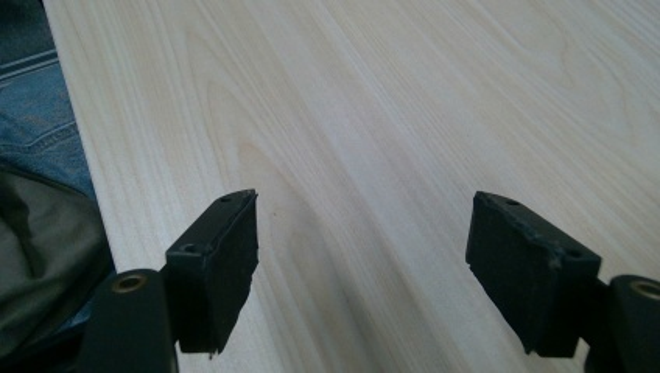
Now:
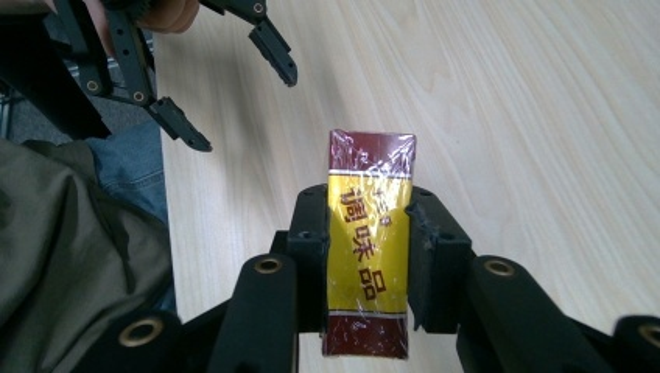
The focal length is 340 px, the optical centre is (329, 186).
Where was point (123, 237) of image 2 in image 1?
[18, 208]
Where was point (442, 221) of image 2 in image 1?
on the gripper
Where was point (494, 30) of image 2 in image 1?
out of view
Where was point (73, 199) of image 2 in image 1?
out of view
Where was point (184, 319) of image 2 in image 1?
[126, 264]
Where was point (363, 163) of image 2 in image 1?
out of view
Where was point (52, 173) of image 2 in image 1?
out of view
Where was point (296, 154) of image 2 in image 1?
[261, 22]
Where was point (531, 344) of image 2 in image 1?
on the gripper
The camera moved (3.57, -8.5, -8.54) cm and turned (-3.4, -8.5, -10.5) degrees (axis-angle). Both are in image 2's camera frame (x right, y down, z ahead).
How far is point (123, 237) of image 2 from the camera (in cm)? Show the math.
Match in image 1: (18, 208)
Lens distortion: small
Corrected for the turn = (18, 208) rotated by (3.4, 8.5, 10.5) degrees = (102, 140)
Disparity in y = 140 - 237 = -97 px
Pixels from centre = 140 - 186 = -46 px
Depth = (focal length * move down - pixels from centre * move ahead) / disparity = (340 * (-8.5) - (-46) * (-8.54)) / (-97) = (-2890 - 392.84) / (-97) = -3282.84 / (-97) = 33.8 cm
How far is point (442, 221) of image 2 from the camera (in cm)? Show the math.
Match in image 1: it moves with the camera, so can't triangulate
Estimated depth ~ 8.0 cm
